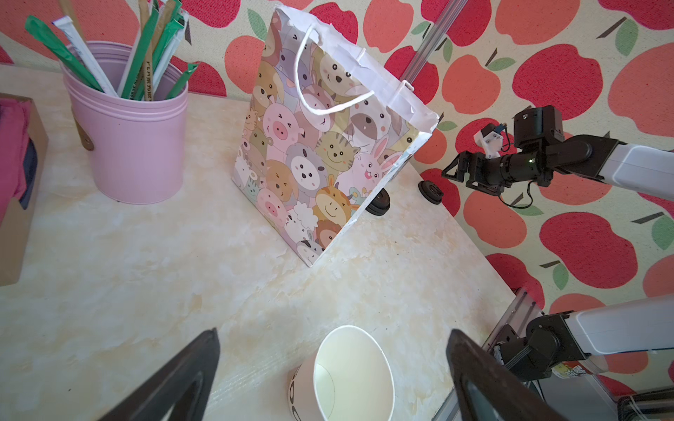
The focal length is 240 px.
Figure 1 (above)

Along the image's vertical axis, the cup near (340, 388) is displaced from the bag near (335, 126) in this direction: down.
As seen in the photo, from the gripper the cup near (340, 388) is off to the right.
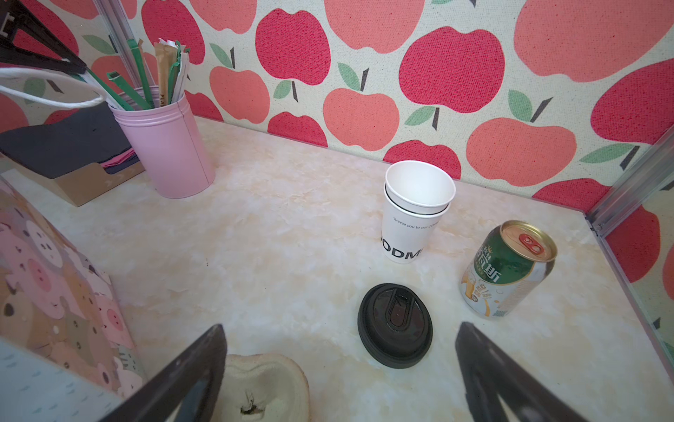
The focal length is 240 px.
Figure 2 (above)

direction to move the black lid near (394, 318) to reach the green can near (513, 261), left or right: right
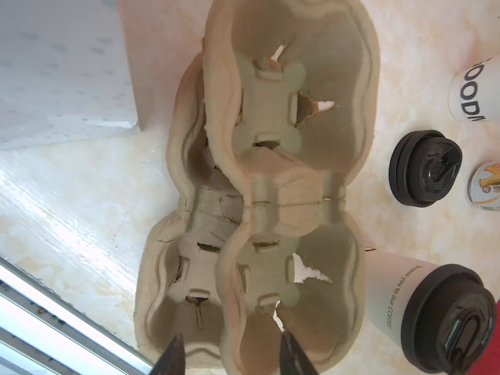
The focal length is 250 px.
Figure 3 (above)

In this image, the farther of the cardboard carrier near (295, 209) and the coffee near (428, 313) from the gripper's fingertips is the coffee.
